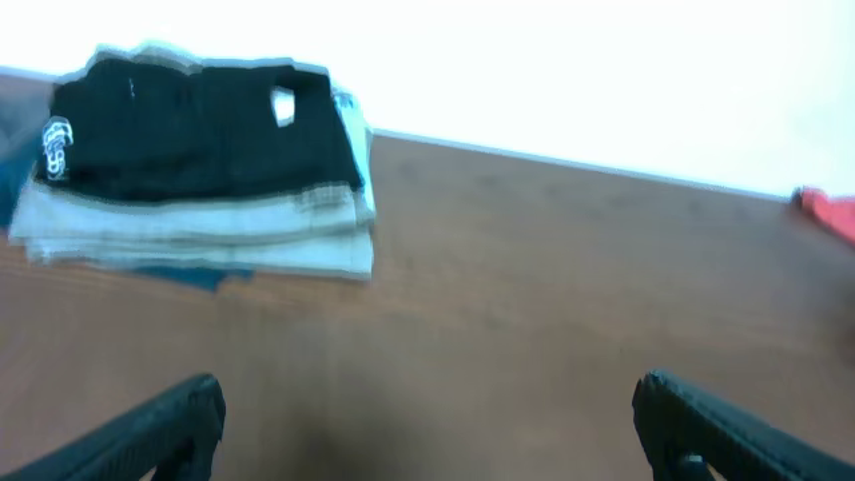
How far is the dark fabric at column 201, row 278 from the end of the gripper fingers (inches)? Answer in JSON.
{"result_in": 12.5}

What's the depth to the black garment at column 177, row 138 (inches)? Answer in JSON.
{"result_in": 13.5}

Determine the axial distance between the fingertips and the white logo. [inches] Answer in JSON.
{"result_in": 9.4}

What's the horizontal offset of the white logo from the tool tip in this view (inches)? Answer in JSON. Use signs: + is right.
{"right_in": -10.6}

